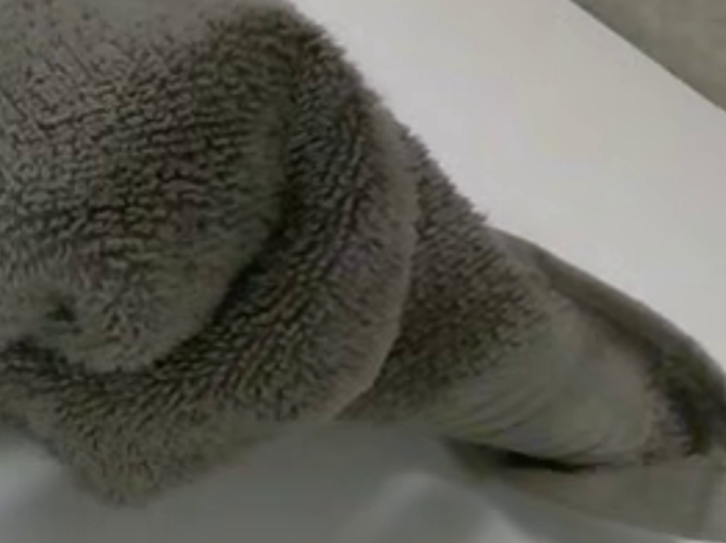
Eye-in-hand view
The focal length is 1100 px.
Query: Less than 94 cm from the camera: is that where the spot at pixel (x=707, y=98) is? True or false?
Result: True
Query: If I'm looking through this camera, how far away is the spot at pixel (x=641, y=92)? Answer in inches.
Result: 22.1 in
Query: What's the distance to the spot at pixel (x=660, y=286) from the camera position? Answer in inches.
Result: 16.0 in
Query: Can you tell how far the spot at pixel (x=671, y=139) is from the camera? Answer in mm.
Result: 527 mm
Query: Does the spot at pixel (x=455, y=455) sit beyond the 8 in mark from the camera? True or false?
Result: True
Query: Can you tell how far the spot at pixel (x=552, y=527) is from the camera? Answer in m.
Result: 0.274 m
